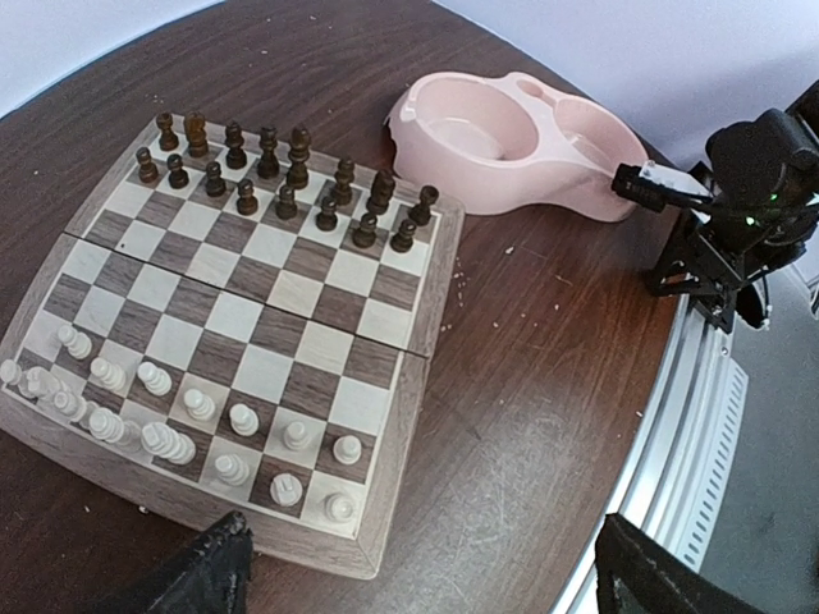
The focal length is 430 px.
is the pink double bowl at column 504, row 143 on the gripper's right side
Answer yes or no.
Yes.
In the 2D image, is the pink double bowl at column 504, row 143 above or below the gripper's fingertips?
Above.
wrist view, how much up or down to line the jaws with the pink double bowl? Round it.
8 centimetres up.
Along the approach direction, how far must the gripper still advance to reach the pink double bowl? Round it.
40 centimetres.
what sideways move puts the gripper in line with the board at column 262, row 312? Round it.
10 centimetres left.
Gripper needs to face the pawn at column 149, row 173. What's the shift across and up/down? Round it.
21 centimetres left and 8 centimetres up.
